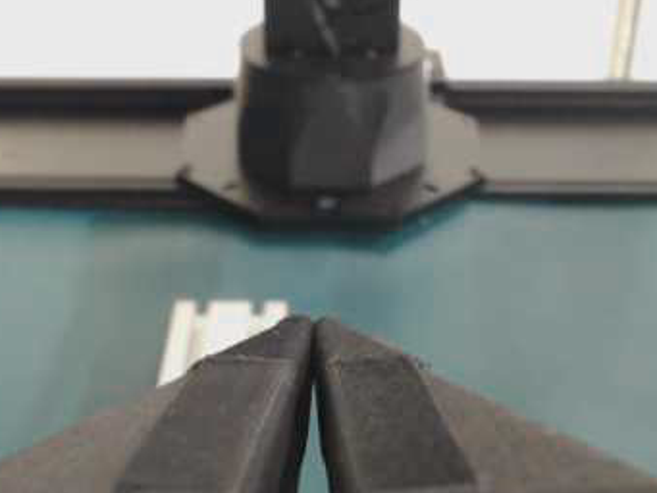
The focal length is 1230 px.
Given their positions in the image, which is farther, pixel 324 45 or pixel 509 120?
pixel 509 120

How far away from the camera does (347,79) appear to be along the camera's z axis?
0.795 m

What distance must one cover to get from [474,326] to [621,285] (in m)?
0.108

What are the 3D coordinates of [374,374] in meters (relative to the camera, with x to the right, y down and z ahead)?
(0.005, 0.014, 0.131)

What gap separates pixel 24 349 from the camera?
0.698 m

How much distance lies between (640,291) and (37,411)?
36.9 centimetres

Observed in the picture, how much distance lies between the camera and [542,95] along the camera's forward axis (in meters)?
1.013

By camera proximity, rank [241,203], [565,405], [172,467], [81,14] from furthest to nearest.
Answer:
1. [81,14]
2. [241,203]
3. [565,405]
4. [172,467]

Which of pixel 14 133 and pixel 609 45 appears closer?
pixel 14 133

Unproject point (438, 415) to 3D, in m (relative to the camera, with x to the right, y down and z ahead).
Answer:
(0.011, 0.016, 0.117)

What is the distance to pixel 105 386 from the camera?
66.7 cm

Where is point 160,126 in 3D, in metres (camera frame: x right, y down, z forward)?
(-0.133, -0.096, 0.981)

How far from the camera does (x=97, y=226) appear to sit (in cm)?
83.0

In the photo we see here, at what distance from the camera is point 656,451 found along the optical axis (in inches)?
24.32

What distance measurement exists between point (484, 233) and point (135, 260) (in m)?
0.231

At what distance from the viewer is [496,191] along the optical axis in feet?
2.855

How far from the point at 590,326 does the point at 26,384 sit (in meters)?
0.325

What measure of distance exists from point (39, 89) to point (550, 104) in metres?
0.419

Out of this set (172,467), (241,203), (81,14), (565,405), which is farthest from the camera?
(81,14)

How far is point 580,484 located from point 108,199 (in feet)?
2.581

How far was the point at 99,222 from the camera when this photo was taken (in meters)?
0.835

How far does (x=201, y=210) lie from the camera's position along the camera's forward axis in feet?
2.792

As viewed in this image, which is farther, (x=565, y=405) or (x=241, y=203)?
(x=241, y=203)
